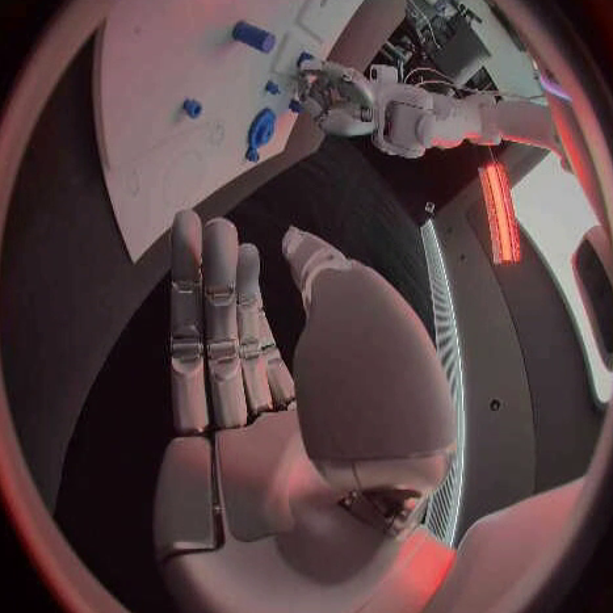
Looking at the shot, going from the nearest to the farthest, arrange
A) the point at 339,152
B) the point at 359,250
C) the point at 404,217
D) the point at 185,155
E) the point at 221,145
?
the point at 185,155 < the point at 221,145 < the point at 359,250 < the point at 339,152 < the point at 404,217

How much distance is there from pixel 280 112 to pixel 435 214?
9.965 feet

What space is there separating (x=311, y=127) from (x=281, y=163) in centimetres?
14.2

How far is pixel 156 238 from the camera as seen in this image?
17.7 cm

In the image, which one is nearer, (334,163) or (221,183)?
(221,183)

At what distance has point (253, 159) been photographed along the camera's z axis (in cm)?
26.8

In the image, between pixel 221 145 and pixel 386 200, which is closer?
pixel 221 145

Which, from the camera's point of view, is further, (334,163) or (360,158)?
(360,158)

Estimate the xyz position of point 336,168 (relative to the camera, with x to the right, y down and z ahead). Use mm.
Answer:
(292, -1059, 1499)

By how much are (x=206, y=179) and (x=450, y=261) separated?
2.356 metres

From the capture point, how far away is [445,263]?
1720 mm

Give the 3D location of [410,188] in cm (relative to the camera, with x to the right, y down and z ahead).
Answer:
(156.3, -142.1, 218.6)

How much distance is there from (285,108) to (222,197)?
0.609 feet

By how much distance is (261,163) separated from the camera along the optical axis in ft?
1.145

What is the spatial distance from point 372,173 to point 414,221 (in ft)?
3.151

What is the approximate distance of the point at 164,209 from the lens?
165 millimetres

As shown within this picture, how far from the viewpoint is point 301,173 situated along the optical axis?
118.4 cm

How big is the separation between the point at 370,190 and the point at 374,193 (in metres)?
0.070

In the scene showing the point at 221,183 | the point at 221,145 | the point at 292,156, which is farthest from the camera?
the point at 292,156

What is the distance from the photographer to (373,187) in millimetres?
1841

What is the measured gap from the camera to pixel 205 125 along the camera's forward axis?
0.462ft

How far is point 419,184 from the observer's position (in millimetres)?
2113

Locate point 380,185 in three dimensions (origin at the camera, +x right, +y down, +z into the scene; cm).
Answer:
(95.5, -125.2, 199.0)
